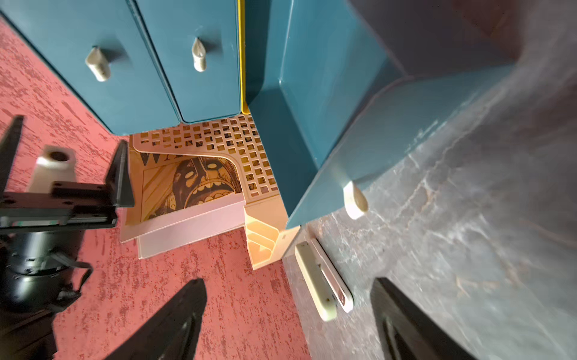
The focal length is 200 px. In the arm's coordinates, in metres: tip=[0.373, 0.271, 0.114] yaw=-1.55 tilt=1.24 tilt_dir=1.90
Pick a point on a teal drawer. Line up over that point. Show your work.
Teal drawer: at (63, 28)
Going straight down, the gripper lands at: (447, 225)
Offset right in the picture ≈ -0.177 m
Offset up in the picture ≈ 0.076 m
Picture right, in the arm's axes = (cos(yaw), sin(yaw)) = (cos(-1.55), sin(-1.55)) = (0.021, -1.000)
Picture up, in the arm's axes = (-sin(yaw), cos(yaw)) = (1.000, 0.021)
Move = offset right × picture right + offset up × picture up = -0.177 × (0.021, -1.000) + 0.076 × (1.000, 0.021) = (0.072, 0.179) m
New position = tip + move = (0.373, 0.271) + (0.072, 0.179) = (0.445, 0.450) m
Length of the move = √(0.072² + 0.179²) = 0.193 m
Lined up already (within 0.02 m)? 0.193 ≥ 0.02, so no
